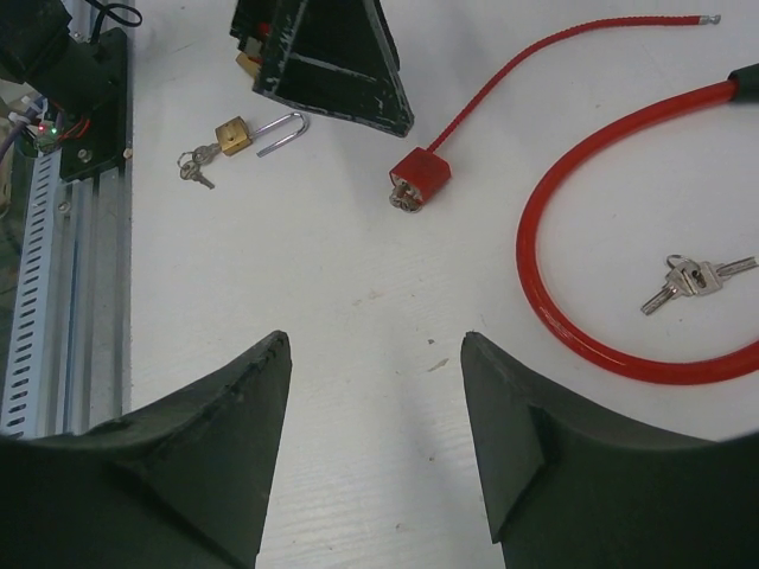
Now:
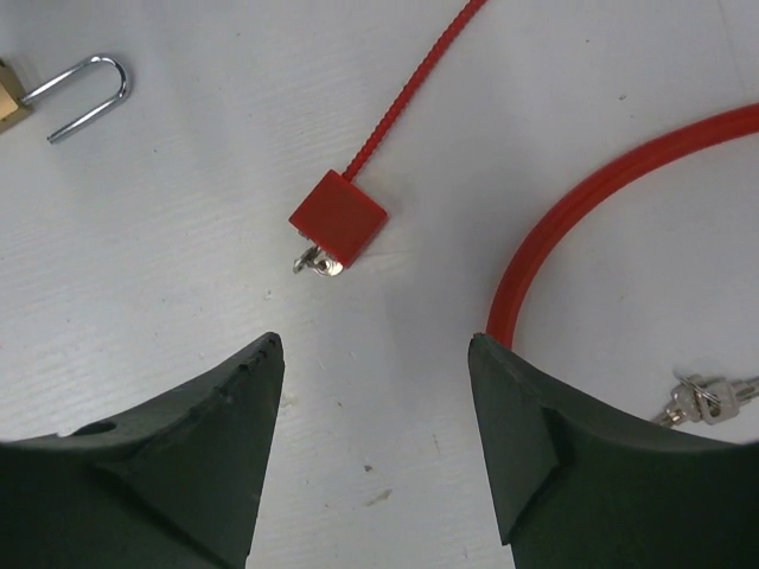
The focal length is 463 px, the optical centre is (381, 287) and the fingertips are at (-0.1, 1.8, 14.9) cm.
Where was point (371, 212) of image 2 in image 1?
[442, 166]
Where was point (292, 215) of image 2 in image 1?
[392, 169]
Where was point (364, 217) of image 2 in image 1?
[437, 165]
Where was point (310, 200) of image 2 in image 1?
[403, 161]
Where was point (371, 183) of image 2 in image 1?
[445, 155]
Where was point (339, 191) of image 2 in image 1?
[422, 156]
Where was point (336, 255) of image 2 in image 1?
[418, 188]
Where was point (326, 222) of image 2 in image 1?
[413, 171]
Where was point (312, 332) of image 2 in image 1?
[397, 247]
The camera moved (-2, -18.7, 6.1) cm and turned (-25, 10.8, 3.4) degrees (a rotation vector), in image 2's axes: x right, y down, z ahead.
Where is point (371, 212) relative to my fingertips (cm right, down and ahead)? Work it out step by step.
Match in image 1: (442, 166)
Lens distortion: small
With the camera's turn undone = (442, 166) rotated by (25, -10.8, -3.4) degrees = (341, -97)
Shift in y = -97 - 212 = -309 px
Pixels from centre = -97 - 287 = -384 px
Depth = (focal length * move down - pixels from centre * move ahead) / shift = (463 * (-18.7) - (-384) * 6.1) / (-309) = (-8658.1 - (-2342.4)) / (-309) = -6315.7 / (-309) = 20.4 cm
Right of the camera = (x - centre x) * depth / focal length = (371 - 381) * 20.4 / 463 = -0.4 cm
Down from the camera = (y - centre y) * depth / focal length = (212 - 287) * 20.4 / 463 = -3.3 cm
Offset = (right, down, depth) - fingertips = (-0.4, -3.3, 20.4) - (-0.1, 1.8, 14.9) = (-0.3, -5.1, 5.5) cm
Is that point where the fingertips would close? no
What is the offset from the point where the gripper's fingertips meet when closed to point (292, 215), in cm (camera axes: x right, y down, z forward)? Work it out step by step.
Match in image 1: (392, 169)
Lens distortion: small
With the camera's turn undone = (392, 169) rotated by (25, -10.8, -3.4) degrees = (278, -95)
Shift in y = -95 - 215 = -310 px
Pixels from centre = -95 - 287 = -382 px
Depth = (focal length * move down - pixels from centre * move ahead) / shift = (463 * (-18.7) - (-382) * 6.1) / (-310) = (-8658.1 - (-2330.2)) / (-310) = -6327.9 / (-310) = 20.4 cm
Right of the camera = (x - centre x) * depth / focal length = (292 - 381) * 20.4 / 463 = -3.9 cm
Down from the camera = (y - centre y) * depth / focal length = (215 - 287) * 20.4 / 463 = -3.2 cm
Offset = (right, down, depth) - fingertips = (-3.9, -3.2, 20.4) - (-0.1, 1.8, 14.9) = (-3.8, -5.0, 5.5) cm
Is that point where the fingertips would close? no
